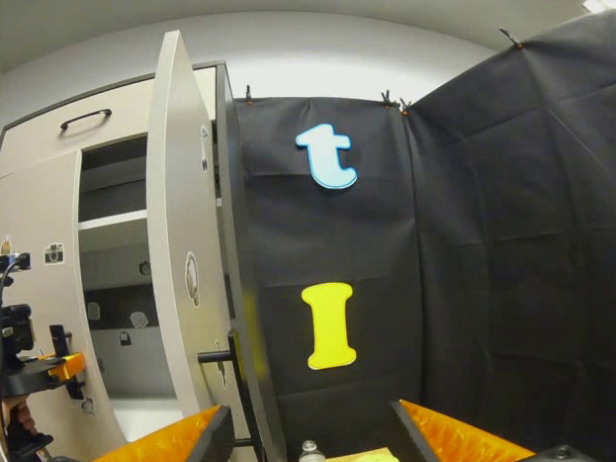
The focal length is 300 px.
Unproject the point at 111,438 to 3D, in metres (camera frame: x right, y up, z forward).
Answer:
(-0.320, -0.349, 0.269)

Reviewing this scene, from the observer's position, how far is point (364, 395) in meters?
0.803

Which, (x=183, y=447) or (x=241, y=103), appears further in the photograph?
(x=241, y=103)

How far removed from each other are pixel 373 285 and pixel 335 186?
347 millimetres

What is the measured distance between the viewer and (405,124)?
0.957 metres

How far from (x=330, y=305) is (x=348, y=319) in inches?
2.89

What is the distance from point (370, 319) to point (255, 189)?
54.1 centimetres

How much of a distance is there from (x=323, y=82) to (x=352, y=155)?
358 millimetres

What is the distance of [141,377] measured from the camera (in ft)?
1.712

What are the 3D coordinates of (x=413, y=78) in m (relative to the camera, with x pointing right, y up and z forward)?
(0.436, 0.761, 1.027)

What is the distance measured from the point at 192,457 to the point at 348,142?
94.1 cm

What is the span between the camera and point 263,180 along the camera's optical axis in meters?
0.834

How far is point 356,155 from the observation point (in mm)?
907

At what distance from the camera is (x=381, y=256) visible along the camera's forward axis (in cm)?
87.5

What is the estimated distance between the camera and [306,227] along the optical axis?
2.788 ft

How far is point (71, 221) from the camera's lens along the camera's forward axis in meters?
0.347

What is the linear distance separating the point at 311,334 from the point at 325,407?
0.287 metres

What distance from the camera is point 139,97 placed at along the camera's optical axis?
15.19 inches

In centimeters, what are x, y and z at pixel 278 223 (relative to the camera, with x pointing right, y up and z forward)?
(-8.1, 2.6, 83.1)

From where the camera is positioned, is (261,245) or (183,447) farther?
(261,245)

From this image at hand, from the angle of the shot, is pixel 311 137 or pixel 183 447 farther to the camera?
pixel 311 137
